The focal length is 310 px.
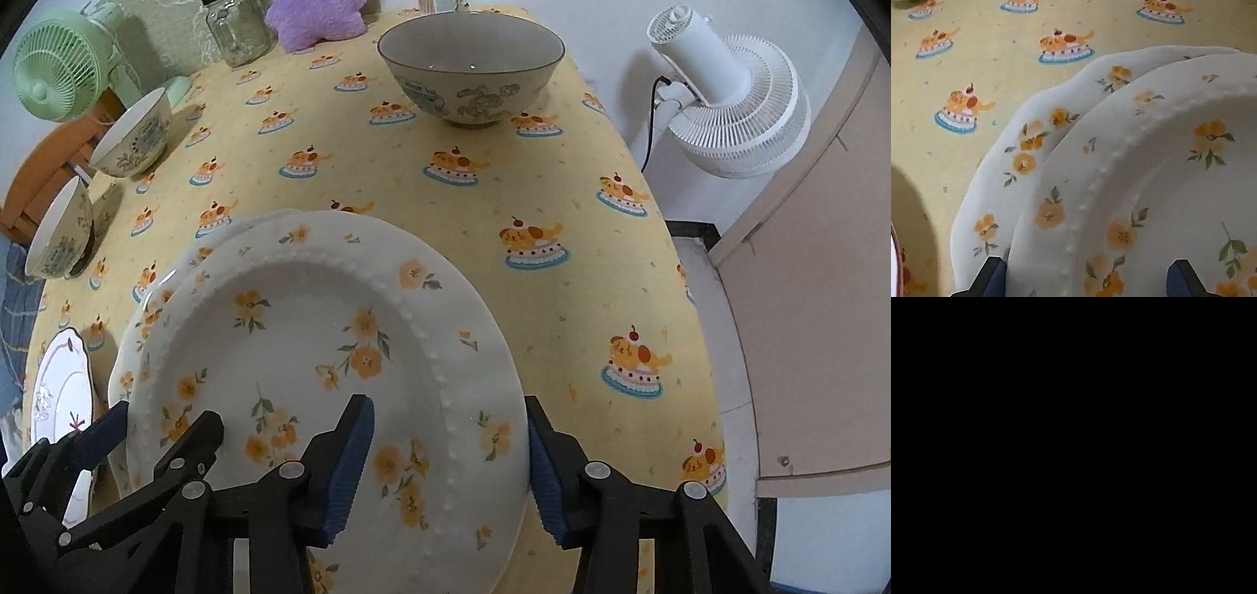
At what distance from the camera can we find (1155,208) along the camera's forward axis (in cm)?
12.4

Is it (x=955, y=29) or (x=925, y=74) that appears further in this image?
(x=955, y=29)

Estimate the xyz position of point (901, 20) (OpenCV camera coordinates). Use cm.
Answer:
(-18.2, -14.0, 27.6)

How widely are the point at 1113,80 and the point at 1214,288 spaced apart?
0.103 meters

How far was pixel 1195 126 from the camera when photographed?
124 mm

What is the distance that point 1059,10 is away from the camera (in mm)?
233

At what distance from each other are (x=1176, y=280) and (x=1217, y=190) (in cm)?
4.7

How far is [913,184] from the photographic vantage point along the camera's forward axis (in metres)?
0.177

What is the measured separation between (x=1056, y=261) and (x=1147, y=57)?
0.104 metres

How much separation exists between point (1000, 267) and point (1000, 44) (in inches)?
6.82

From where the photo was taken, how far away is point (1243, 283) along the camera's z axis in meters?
0.111

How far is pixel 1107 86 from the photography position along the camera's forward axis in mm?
142

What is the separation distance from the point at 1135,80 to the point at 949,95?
13.5cm

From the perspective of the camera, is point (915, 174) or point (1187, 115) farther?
point (915, 174)

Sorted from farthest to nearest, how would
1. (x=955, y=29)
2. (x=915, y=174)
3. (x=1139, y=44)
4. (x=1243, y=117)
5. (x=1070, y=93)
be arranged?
(x=955, y=29) > (x=1139, y=44) > (x=915, y=174) > (x=1070, y=93) > (x=1243, y=117)

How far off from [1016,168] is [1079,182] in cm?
2.9

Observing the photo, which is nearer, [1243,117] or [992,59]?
[1243,117]

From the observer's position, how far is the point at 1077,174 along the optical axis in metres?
0.117

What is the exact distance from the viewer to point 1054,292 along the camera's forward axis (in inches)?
3.79

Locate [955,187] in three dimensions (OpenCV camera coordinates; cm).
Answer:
(-6.8, 2.1, 17.1)

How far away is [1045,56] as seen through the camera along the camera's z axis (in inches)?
8.21

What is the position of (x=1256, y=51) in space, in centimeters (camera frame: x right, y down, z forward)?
(12.9, -7.2, 18.9)

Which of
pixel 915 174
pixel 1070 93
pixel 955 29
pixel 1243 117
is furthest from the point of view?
pixel 955 29
